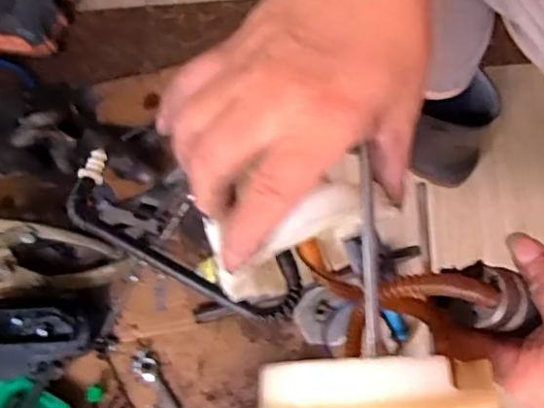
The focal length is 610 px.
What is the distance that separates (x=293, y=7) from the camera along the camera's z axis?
0.275 meters

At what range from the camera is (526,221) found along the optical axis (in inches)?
28.55

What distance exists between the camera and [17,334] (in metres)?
0.679

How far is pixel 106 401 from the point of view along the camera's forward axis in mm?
702

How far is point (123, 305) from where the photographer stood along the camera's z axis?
74.3 centimetres

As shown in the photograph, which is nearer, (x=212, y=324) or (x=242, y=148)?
(x=242, y=148)

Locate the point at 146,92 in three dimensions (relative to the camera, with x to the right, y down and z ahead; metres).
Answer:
(-0.167, -0.150, 0.865)

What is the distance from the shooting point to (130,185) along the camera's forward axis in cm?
79.7

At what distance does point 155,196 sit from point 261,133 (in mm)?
536

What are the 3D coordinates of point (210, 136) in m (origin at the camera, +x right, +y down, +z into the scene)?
(-0.026, -0.029, 0.276)

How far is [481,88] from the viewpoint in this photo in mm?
633

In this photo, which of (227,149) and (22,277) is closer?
(227,149)

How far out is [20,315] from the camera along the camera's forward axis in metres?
0.683

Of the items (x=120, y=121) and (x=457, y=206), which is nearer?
(x=457, y=206)

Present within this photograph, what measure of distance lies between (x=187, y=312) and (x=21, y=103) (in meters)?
0.362

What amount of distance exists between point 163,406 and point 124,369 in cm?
6.3

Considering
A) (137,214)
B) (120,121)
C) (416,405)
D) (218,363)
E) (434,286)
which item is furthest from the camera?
(120,121)

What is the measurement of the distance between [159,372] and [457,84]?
0.452 metres

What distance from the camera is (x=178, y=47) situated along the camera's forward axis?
892mm

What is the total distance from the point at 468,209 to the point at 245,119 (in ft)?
1.749

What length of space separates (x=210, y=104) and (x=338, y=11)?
0.069 m

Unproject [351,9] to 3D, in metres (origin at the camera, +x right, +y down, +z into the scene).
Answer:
(0.035, -0.083, 0.263)

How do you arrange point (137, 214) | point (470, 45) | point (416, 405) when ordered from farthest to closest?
point (137, 214)
point (470, 45)
point (416, 405)
